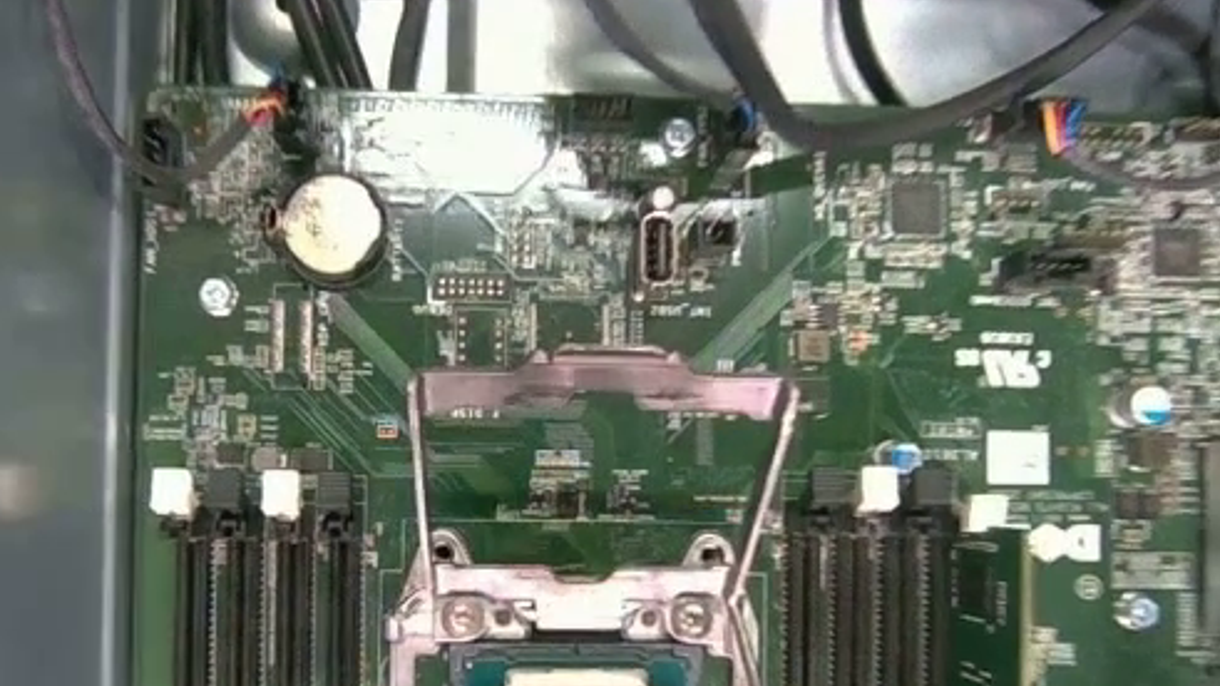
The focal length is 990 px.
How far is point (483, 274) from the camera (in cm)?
20.6
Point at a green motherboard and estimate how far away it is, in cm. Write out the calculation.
Pixel: (1010, 344)
Opposite edges: (137, 551), (1203, 551)
Apparent size = 1203 − 137 = 1066 px
Actual size ≈ 22.7 cm
Distance = focal length × actual size ÷ apparent size = 990 × 22.7 ÷ 1066 = 21.1 cm
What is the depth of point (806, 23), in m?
0.223
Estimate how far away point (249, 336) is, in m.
0.203
